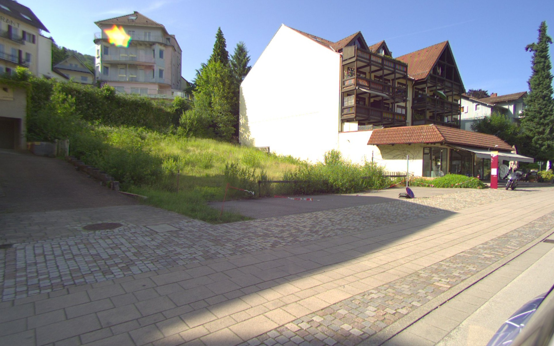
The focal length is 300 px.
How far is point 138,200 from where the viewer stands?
34.5 ft

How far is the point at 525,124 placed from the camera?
45135 mm

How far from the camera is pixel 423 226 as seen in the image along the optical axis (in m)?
8.03

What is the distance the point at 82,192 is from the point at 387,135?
921 inches

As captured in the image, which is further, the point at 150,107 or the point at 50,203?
the point at 150,107

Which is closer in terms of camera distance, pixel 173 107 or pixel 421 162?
pixel 421 162

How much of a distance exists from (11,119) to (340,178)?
25528mm

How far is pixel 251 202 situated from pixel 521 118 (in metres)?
57.5

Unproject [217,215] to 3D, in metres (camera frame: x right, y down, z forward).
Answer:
(-1.58, 1.08, 8.01)

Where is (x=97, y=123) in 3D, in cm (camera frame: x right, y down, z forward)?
(-1834, -483, 3057)

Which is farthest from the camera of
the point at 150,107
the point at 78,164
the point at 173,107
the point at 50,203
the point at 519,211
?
the point at 173,107

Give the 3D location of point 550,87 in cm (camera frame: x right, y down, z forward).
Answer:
(3874, -1166, 4324)

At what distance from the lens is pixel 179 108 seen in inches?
1618

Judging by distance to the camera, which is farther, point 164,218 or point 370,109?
point 370,109

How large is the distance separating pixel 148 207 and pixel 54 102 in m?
21.9

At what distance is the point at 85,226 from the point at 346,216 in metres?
6.79

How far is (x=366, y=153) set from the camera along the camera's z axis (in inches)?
1142

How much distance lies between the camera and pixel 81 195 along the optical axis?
35.6 feet

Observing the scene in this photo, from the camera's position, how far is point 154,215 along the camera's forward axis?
8.16 meters

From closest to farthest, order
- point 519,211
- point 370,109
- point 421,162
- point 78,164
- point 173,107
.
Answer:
point 519,211
point 78,164
point 421,162
point 370,109
point 173,107

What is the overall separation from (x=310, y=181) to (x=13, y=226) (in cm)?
1247

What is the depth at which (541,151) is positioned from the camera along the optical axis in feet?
141

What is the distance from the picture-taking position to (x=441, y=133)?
23462 millimetres
